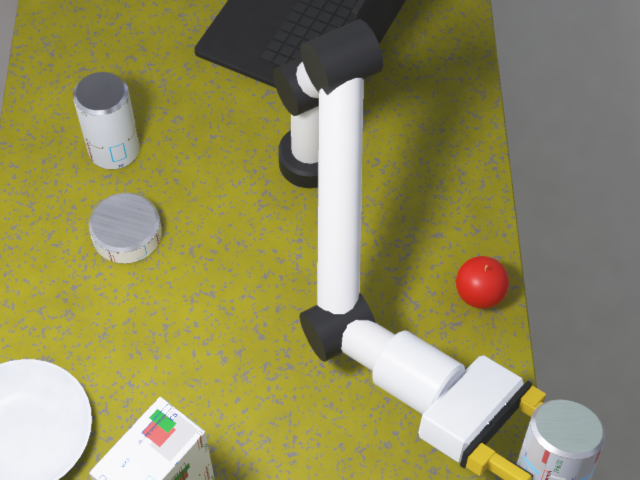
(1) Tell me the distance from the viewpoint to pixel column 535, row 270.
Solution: It's 2.19 meters away.
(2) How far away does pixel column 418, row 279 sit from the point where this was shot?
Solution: 1.43 meters from the camera.
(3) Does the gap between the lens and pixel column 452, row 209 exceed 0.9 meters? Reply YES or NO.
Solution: YES.
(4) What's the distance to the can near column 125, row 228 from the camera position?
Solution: It's roughly 1.42 meters from the lens.
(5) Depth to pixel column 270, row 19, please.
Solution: About 1.62 meters from the camera.
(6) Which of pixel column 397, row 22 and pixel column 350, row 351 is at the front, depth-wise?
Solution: Pixel column 350, row 351 sits closer.
